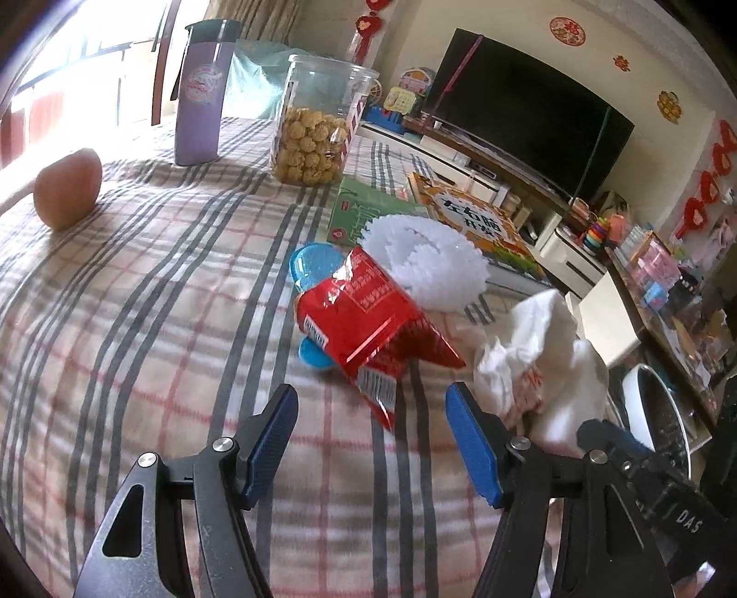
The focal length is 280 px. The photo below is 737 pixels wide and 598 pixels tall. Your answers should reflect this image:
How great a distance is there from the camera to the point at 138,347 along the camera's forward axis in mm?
118

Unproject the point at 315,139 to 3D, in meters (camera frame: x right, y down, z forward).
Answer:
(-0.061, -0.190, 0.256)

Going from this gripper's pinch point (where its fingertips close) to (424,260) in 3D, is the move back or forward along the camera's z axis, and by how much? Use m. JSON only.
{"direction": "forward", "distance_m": 0.025}

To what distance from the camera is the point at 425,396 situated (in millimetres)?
160

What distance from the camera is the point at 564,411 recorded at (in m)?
0.138

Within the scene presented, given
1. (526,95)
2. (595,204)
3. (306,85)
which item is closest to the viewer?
(306,85)

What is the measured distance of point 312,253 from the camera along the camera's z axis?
0.660ft

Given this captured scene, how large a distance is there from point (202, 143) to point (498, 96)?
5.496 ft

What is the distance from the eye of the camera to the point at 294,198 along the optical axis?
10.69 inches

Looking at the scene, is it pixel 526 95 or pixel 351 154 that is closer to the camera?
pixel 351 154

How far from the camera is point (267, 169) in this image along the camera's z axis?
300 mm

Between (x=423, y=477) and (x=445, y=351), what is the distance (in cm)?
6.7

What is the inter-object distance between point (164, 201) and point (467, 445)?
0.318 meters

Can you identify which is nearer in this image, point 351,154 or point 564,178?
point 351,154

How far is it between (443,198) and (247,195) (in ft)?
0.725

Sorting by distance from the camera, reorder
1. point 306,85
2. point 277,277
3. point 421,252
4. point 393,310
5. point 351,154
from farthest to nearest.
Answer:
point 351,154
point 306,85
point 277,277
point 421,252
point 393,310

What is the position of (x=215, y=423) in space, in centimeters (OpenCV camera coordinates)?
(-7.4, 5.0, 11.4)

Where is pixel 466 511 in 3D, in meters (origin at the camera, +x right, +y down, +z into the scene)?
(0.050, 0.103, 0.120)

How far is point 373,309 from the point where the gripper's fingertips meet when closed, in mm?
39

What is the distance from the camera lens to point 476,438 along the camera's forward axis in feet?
0.267

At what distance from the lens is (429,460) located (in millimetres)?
135

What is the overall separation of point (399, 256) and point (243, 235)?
0.135 metres

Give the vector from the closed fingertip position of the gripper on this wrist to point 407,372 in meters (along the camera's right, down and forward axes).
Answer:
(0.021, -0.002, 0.037)

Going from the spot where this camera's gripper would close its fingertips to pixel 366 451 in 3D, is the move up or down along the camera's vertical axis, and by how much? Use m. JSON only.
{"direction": "down", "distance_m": 0.032}

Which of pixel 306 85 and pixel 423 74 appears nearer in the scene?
pixel 306 85

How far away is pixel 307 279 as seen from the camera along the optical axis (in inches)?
7.19

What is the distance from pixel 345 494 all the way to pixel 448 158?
1.717 metres
